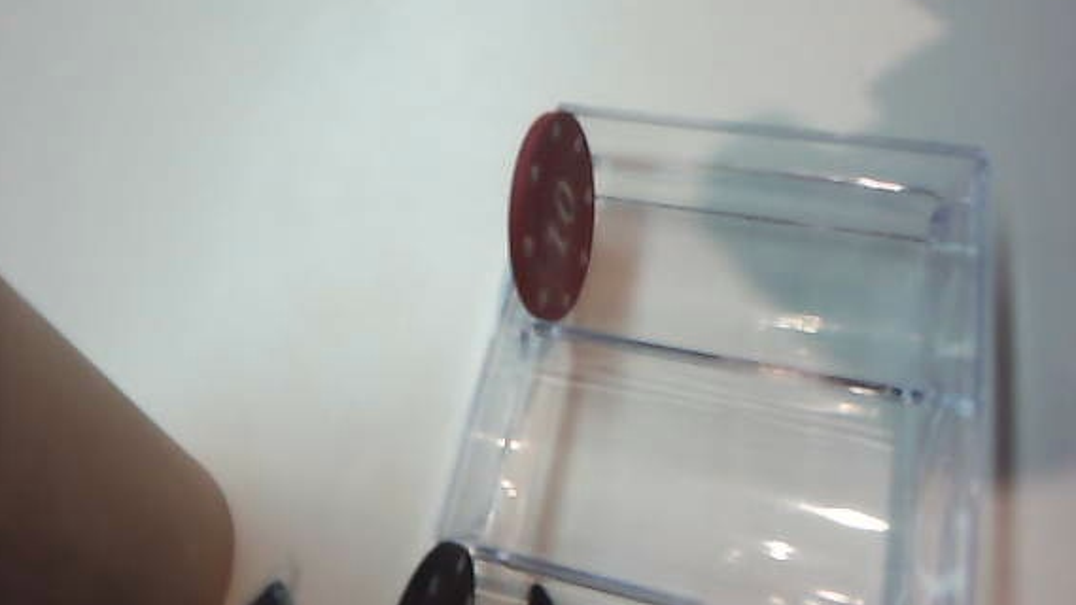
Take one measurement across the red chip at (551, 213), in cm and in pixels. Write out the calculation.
True size: about 3.6 cm
Endpoints: (545, 318), (557, 112)
Size in pixels = sqrt((557 - 545)^2 + (318 - 112)^2) = 206 px
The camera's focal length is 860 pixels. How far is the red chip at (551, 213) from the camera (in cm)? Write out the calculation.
Distance from the camera = focal length * true size / size in pixels = 860 * 3.6 / 206 = 15.0 cm
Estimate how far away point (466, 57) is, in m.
0.21
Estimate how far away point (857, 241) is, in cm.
16.8
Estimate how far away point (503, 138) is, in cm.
19.3
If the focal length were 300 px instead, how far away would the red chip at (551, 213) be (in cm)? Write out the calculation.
Distance from the camera = focal length * true size / size in pixels = 300 * 3.6 / 206 = 5.2 cm
